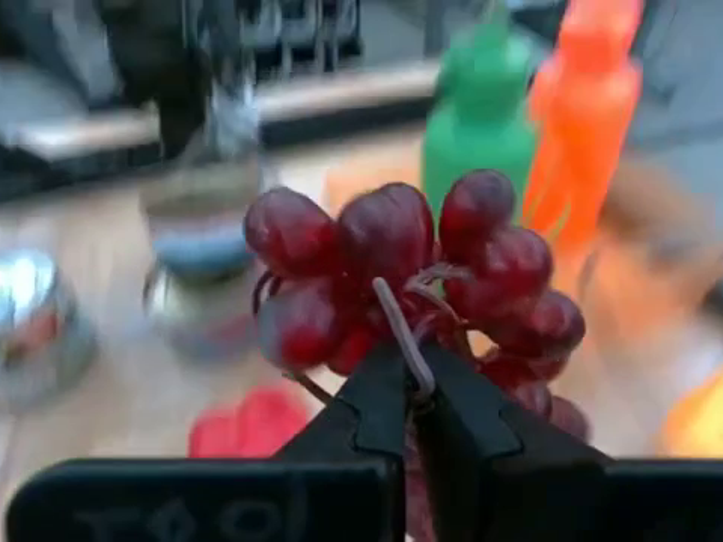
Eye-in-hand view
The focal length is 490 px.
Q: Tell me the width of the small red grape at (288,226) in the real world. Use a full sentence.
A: In reality, the small red grape at (288,226) is 2.7 centimetres wide.
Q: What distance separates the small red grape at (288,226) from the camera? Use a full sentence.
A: From where the picture was taken, the small red grape at (288,226) is about 11.9 centimetres away.
